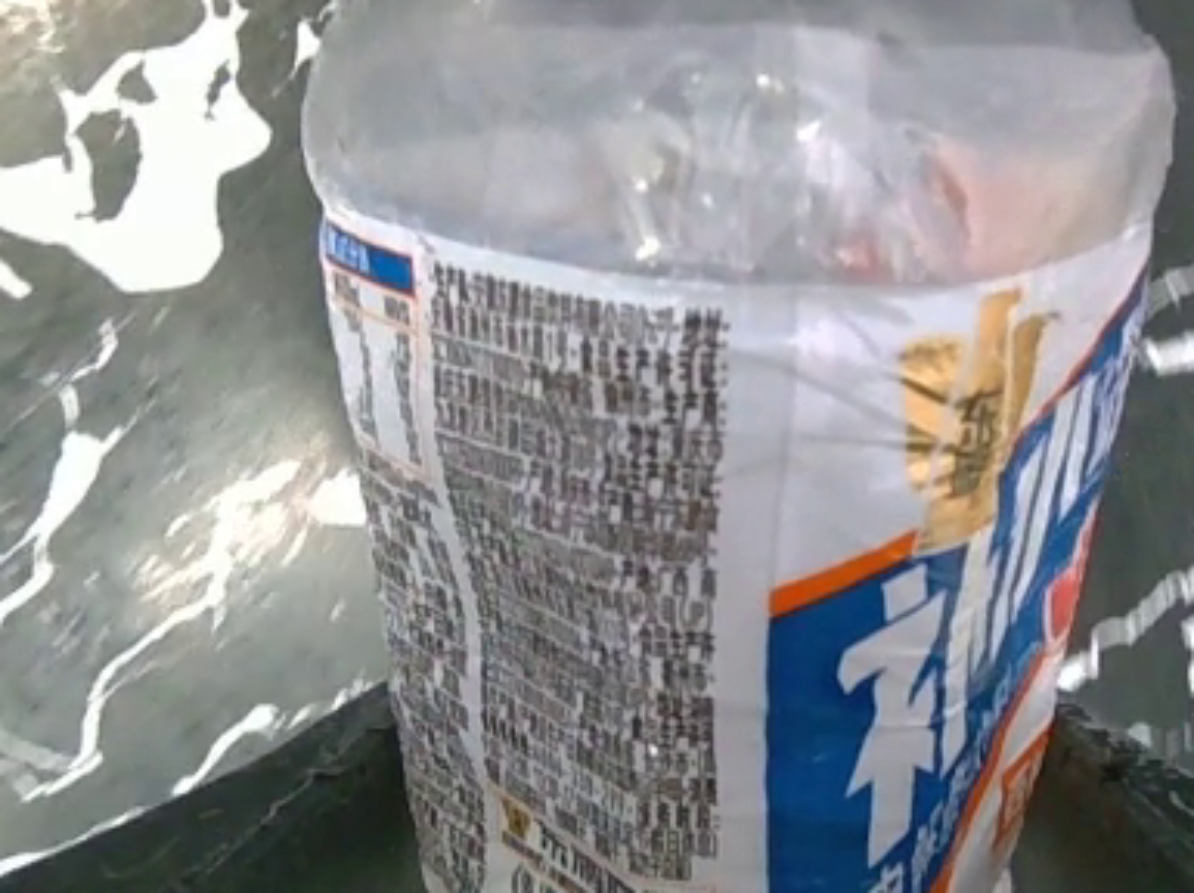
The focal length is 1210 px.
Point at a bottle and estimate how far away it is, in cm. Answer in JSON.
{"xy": [742, 110], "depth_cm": 7.5}
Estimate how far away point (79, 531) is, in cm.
17.6
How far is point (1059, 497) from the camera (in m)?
0.09
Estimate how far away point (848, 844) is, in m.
0.09
